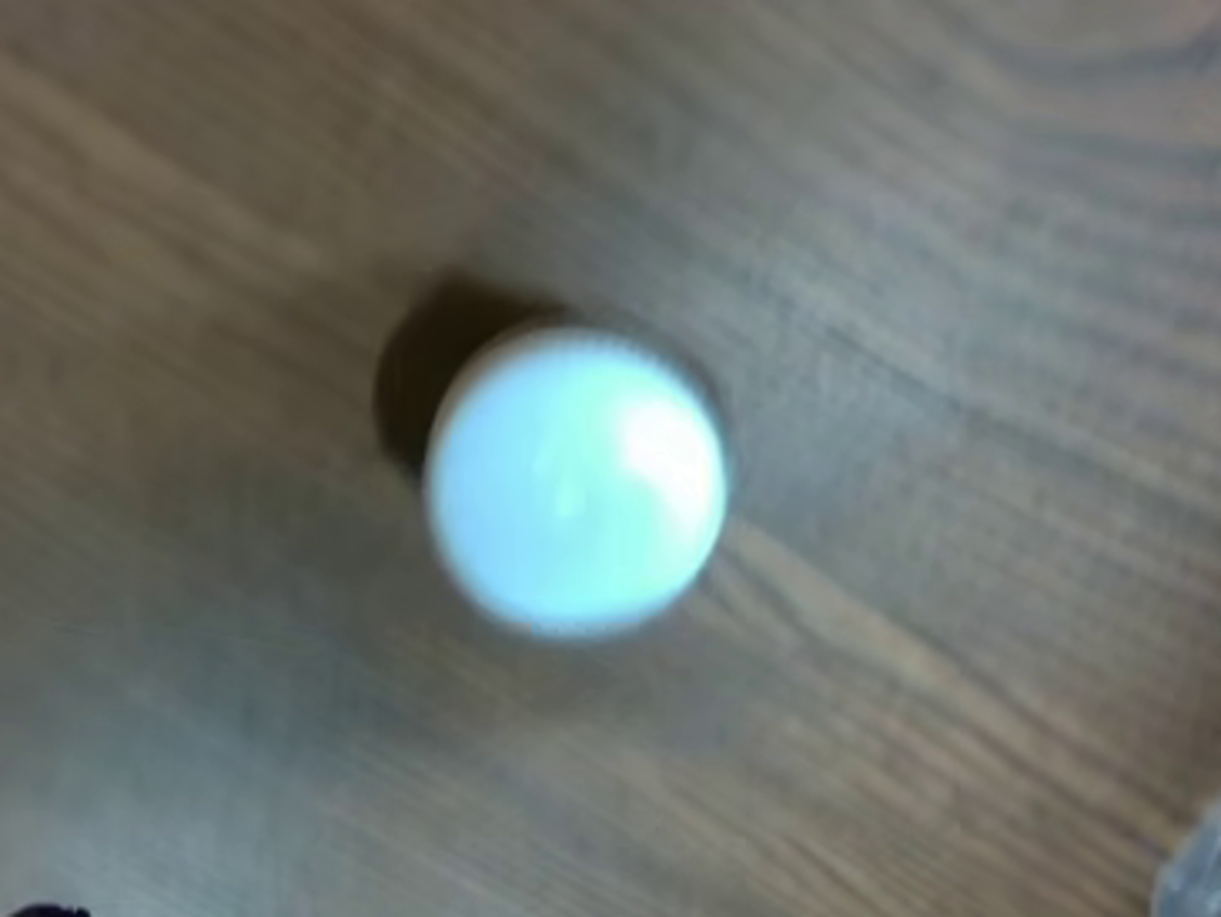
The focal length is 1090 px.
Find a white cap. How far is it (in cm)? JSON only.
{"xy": [573, 446], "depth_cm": 9.6}
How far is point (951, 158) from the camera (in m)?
0.20
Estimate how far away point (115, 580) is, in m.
0.22
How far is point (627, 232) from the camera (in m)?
0.20
